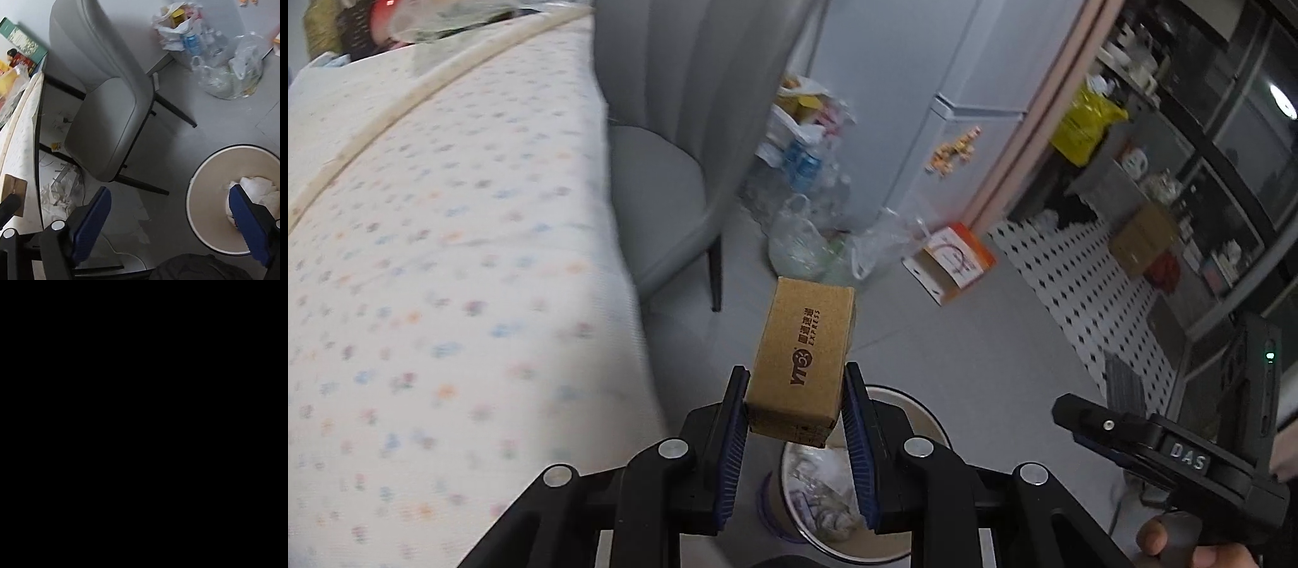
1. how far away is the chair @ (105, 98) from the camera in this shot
78.4 centimeters
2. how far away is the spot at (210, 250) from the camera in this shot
67.5 centimeters
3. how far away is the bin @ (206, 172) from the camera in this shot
42.7 centimeters
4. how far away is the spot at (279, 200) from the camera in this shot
40.8 centimeters
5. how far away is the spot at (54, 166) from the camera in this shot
144.6 centimeters
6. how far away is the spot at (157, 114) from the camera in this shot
117.3 centimeters
